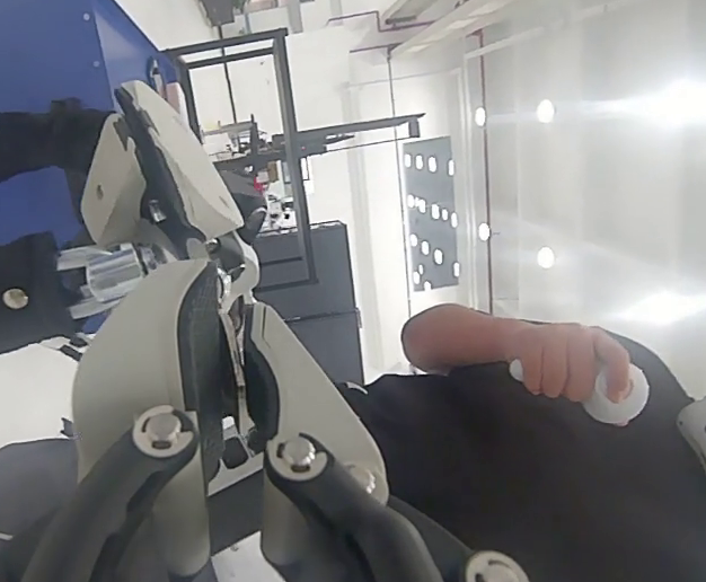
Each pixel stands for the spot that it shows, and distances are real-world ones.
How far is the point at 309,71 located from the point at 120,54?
22.607 ft

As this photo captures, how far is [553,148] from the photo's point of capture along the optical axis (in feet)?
22.44

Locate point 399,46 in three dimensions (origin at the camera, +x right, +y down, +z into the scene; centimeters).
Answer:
(59.0, -315.4, 733.0)

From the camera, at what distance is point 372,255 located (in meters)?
6.90

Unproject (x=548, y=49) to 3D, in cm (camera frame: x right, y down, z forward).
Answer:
(229.9, -287.5, 702.5)

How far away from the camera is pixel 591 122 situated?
6.47 metres

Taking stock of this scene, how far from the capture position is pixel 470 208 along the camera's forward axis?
7.30 meters

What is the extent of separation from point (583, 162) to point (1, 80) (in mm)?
6723

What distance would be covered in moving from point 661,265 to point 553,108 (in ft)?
7.56

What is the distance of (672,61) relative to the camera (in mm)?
5839

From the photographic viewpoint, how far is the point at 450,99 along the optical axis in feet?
24.31

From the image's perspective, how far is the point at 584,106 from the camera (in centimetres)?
656.0

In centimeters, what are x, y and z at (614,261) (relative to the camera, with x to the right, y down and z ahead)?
(265.2, -29.9, 613.8)

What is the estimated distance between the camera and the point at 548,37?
7048 mm

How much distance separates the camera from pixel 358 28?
7174 millimetres

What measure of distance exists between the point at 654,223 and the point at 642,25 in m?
2.11

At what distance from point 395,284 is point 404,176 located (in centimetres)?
131.9
